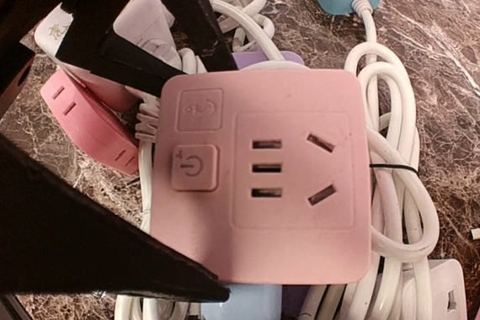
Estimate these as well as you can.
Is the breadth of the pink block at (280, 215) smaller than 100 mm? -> yes
